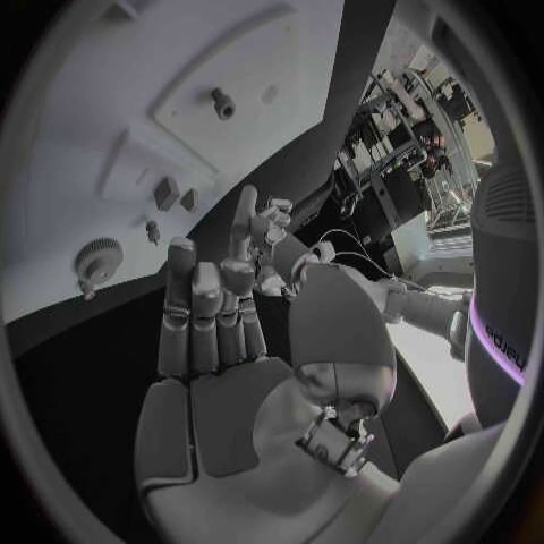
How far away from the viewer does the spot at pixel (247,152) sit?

Estimated at 6.4 inches.

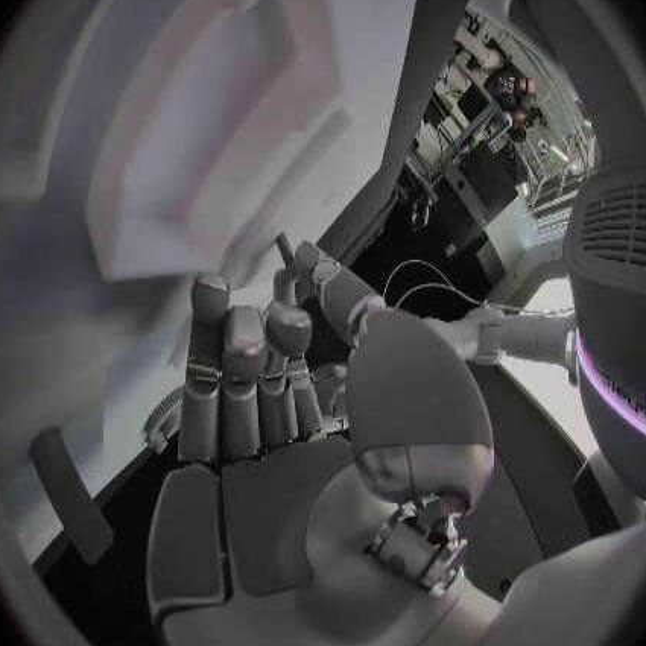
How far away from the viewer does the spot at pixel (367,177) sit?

Estimated at 8.5 inches.

